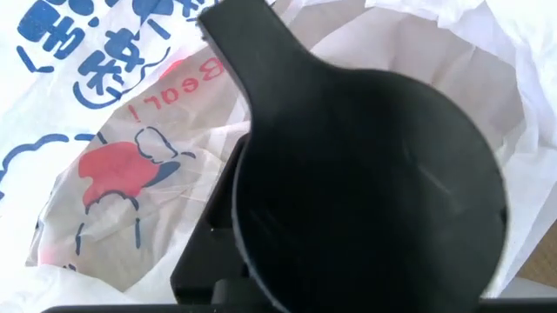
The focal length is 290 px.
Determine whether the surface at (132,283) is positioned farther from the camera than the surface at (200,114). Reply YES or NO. NO
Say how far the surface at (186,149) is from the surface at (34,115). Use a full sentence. The distance of the surface at (186,149) from the surface at (34,115) is about 0.072 metres.
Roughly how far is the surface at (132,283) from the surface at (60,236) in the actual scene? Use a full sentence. The surface at (132,283) and the surface at (60,236) sit about 0.050 metres from each other.
